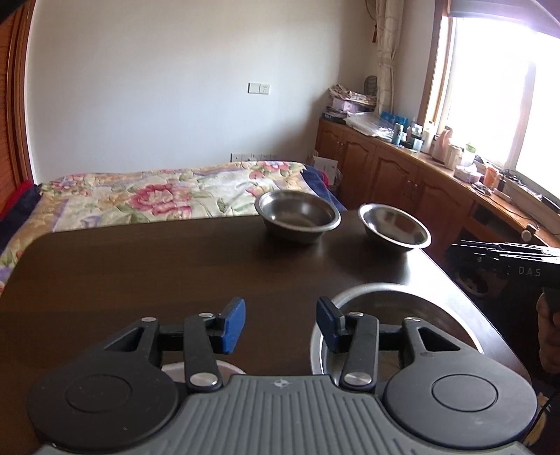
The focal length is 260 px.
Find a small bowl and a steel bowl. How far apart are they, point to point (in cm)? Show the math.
Small bowl: pixel (389, 226), depth ~ 44.7 cm
Steel bowl: pixel (300, 217), depth ~ 43.2 cm
Gap in the image plane ~ 16.4 cm
Depth gap = 44.7 - 43.2 = 1.5 cm
Distance = sqrt(gap in the image plane**2 + depth gap**2) = sqrt(16.4**2 + 1.5**2) = 16.5 cm
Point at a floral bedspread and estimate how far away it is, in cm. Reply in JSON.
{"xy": [78, 201], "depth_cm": 82.1}
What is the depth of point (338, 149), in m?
1.90
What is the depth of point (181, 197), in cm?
100.2
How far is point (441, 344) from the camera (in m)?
0.08
